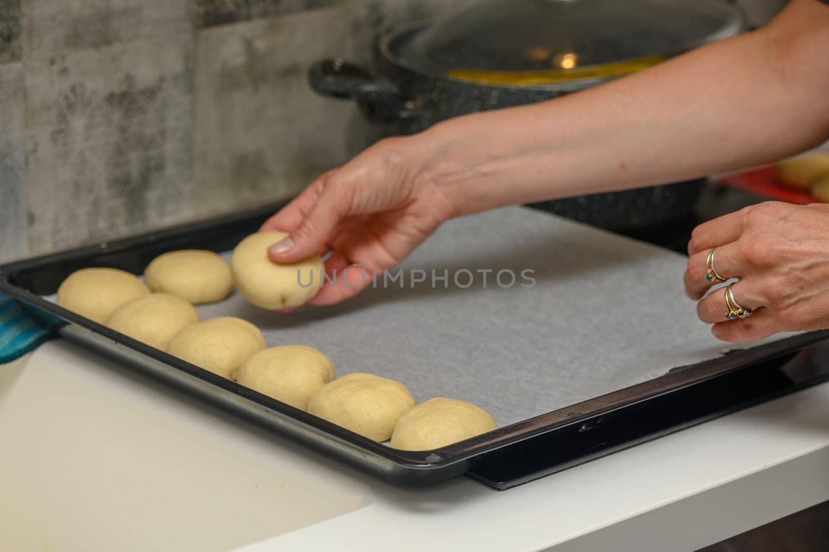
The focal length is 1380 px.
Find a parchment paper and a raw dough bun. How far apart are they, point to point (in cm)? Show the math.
Parchment paper: at (513, 326), depth ≈ 92.2 cm
Raw dough bun: at (440, 424), depth ≈ 76.9 cm
Difference in the image plane ≈ 7.1 cm
Depth difference = 92.2 − 76.9 = 15.3 cm
Straight-line distance = √(difference in the image plane² + depth difference²) = √(7.1² + 15.3²) = 16.9 cm
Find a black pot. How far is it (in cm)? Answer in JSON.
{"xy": [464, 97], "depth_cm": 104.6}
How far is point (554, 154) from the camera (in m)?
0.937
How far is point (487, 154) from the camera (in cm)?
93.9
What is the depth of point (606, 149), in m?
0.934
